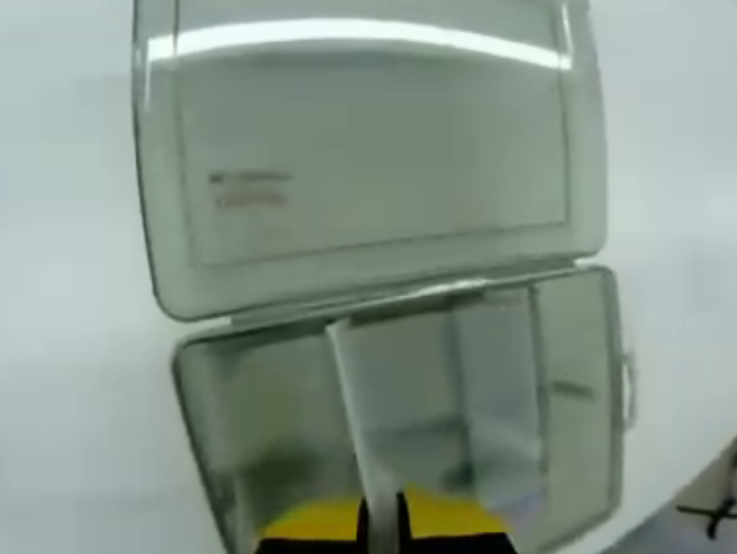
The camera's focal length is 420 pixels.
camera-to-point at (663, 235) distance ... 23.1 centimetres
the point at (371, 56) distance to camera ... 11.9 centimetres
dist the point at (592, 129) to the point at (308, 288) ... 12.8 centimetres
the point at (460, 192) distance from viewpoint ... 13.7 centimetres
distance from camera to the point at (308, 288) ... 12.1 centimetres
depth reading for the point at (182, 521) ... 14.0 centimetres
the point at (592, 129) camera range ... 14.5 centimetres
